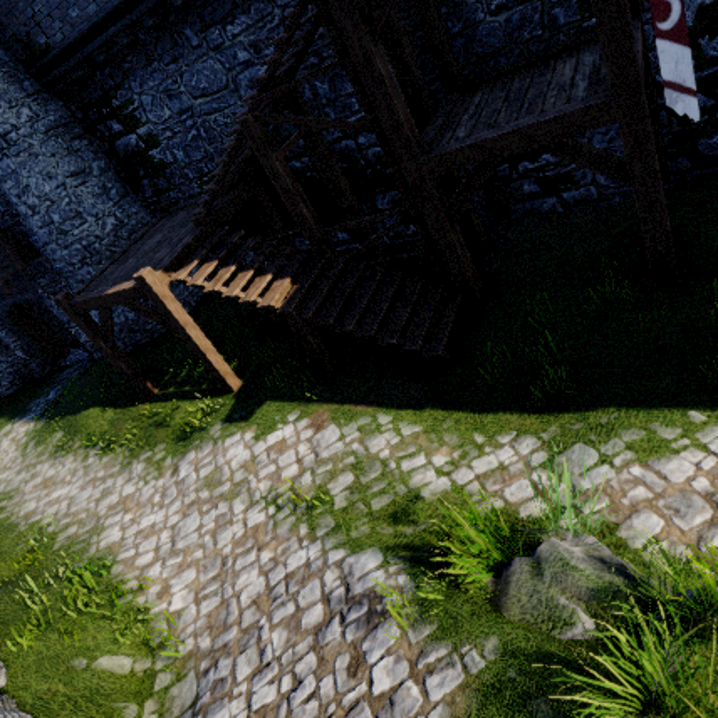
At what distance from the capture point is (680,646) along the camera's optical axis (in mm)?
3840

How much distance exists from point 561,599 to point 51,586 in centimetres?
798

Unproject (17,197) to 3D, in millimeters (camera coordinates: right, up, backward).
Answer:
(-9213, 4384, -13712)

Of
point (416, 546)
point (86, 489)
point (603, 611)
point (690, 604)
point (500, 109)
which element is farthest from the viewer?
point (86, 489)

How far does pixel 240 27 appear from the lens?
36.5 ft

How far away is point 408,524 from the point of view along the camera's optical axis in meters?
7.05

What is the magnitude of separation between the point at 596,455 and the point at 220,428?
6871 mm

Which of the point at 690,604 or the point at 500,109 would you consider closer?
the point at 690,604

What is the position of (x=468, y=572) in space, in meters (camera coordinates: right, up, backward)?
(1.09, -2.14, -5.69)

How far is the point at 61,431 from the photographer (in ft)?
48.0

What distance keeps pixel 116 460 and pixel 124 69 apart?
969 centimetres

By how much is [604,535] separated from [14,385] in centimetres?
2079

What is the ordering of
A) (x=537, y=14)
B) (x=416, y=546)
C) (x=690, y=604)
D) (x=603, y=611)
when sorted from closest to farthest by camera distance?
(x=690, y=604), (x=603, y=611), (x=416, y=546), (x=537, y=14)

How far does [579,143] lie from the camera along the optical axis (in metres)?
7.35

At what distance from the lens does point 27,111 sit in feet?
42.7

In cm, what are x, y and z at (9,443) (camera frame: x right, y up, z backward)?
(-1069, -253, -1611)

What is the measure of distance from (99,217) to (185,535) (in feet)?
31.6

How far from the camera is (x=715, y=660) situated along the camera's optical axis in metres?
3.84

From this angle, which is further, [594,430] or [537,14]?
[537,14]

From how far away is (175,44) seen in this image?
1178 centimetres

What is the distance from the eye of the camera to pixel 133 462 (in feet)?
38.3

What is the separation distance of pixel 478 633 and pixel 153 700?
178 inches

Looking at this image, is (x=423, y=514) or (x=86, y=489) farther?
(x=86, y=489)
